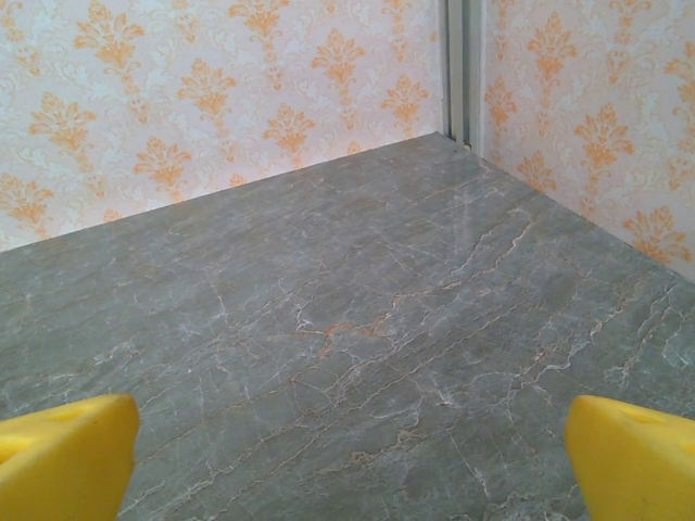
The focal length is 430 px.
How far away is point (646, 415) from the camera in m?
0.08

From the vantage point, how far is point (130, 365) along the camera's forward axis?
0.863 feet

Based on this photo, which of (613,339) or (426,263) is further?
(426,263)

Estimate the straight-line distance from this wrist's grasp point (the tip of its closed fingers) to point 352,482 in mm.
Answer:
110

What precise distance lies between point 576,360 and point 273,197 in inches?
12.17

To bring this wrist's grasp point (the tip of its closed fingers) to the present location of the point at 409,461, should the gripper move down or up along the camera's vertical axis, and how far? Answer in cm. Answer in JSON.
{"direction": "down", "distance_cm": 5.6}

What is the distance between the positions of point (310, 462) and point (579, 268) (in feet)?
0.67

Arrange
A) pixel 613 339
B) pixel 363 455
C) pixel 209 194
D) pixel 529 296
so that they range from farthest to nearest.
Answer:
pixel 209 194 → pixel 529 296 → pixel 613 339 → pixel 363 455

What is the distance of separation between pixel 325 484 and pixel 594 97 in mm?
349

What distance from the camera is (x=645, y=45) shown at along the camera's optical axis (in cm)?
28.7

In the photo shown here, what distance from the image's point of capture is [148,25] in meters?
0.39

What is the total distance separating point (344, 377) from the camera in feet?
0.76

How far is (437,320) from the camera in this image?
0.833 feet

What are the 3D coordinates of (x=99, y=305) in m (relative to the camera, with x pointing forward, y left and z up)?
(0.320, 0.192, -0.037)

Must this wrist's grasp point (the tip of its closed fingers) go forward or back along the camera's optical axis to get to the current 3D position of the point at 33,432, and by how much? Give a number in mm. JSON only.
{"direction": "back", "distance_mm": 21}

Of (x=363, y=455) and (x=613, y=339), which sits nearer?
(x=363, y=455)

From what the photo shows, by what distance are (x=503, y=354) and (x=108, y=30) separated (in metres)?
0.43

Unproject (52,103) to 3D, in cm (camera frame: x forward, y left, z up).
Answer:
(39.9, 28.4, 14.6)

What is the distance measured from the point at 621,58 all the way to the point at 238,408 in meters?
0.35

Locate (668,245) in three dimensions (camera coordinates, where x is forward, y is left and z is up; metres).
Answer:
(0.318, -0.239, 0.009)

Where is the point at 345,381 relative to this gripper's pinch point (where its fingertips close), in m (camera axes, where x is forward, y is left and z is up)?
(0.135, 0.004, -0.032)

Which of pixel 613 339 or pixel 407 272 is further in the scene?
pixel 407 272

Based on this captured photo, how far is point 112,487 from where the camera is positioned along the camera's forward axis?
3.32 inches

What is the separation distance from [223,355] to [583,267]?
23.5 centimetres

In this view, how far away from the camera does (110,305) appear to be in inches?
12.51

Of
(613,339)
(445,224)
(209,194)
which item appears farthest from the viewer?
(209,194)

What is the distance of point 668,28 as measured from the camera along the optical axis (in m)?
0.27
